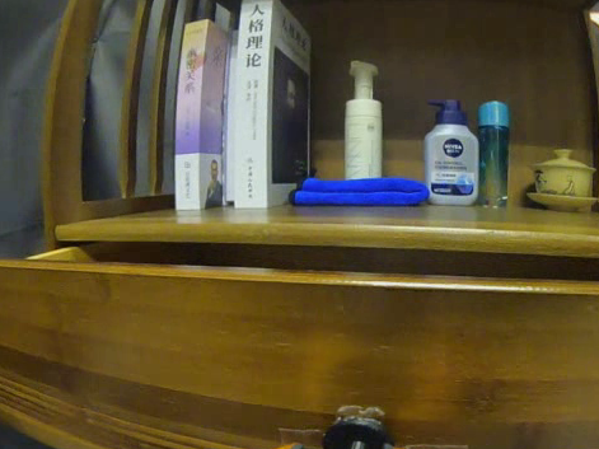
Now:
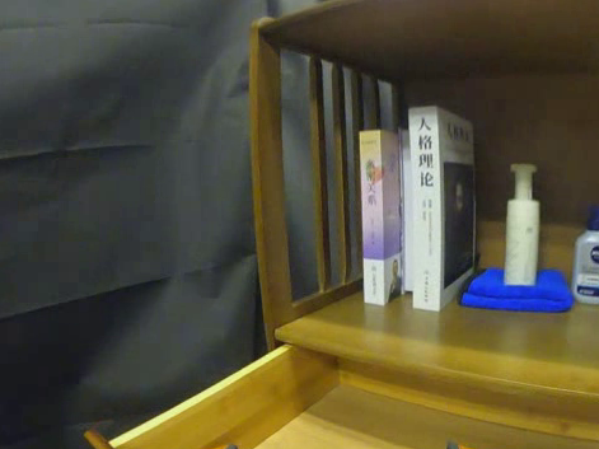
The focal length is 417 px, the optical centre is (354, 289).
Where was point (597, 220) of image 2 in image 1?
[447, 113]
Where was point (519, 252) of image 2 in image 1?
[360, 151]
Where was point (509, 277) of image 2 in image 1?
[350, 176]
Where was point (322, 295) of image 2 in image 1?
[122, 201]
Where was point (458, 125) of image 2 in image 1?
[294, 26]
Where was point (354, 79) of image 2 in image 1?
out of view
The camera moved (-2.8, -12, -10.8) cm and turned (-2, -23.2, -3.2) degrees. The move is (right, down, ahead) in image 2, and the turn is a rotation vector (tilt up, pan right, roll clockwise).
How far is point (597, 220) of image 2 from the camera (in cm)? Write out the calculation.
Same point in image 1: (447, 113)
Lens distortion: too large to triangulate
Depth ≈ 41.5 cm
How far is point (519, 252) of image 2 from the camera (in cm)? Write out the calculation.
Same point in image 1: (360, 151)
Lens distortion: too large to triangulate
Depth ≈ 47.2 cm
